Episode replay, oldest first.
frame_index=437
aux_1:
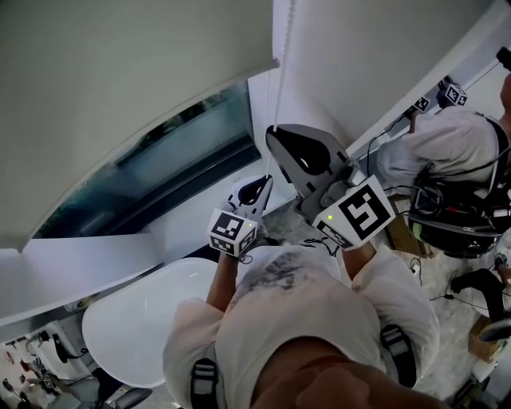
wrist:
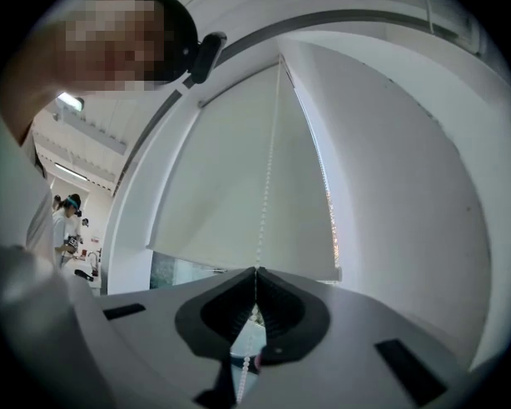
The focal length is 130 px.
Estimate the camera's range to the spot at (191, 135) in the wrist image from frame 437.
approx. 67.0 cm
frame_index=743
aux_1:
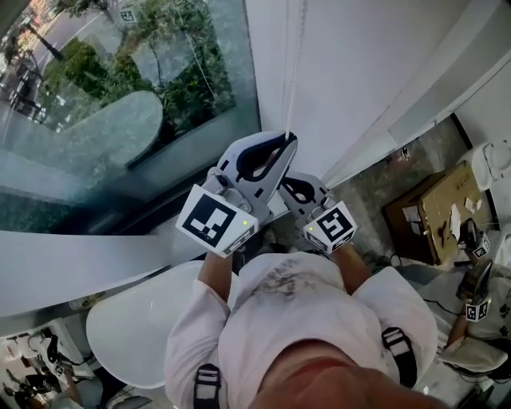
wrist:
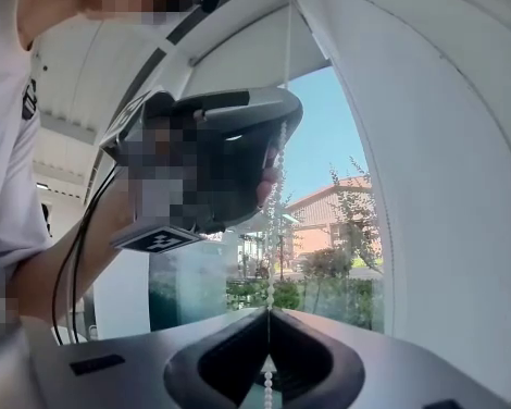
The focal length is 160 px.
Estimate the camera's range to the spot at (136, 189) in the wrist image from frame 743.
approx. 11.2 cm
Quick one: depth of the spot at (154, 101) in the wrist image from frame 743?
approx. 11.6 cm
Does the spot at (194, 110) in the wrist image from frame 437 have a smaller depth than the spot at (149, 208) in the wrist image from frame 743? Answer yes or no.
no
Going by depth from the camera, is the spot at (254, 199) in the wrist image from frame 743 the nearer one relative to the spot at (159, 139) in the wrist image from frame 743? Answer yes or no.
no
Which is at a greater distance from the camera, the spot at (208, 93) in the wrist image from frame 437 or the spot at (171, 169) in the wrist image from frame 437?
the spot at (208, 93) in the wrist image from frame 437
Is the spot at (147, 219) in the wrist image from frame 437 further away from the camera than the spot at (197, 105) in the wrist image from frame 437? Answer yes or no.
no
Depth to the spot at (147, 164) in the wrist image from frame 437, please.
approx. 54.8 cm
